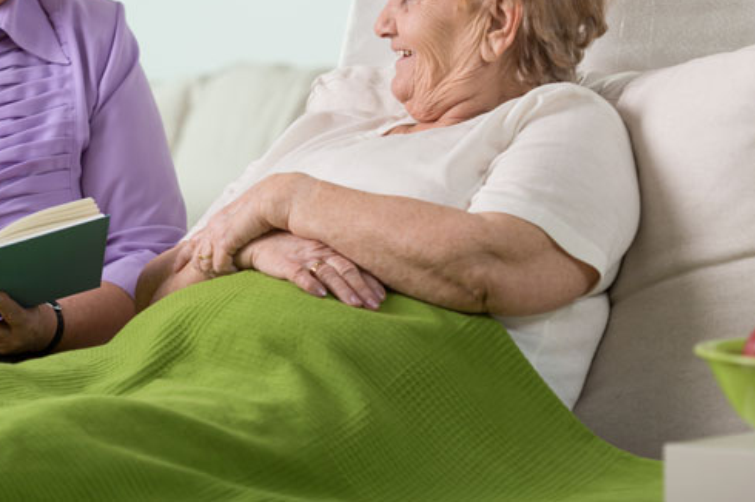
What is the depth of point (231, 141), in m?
4.010
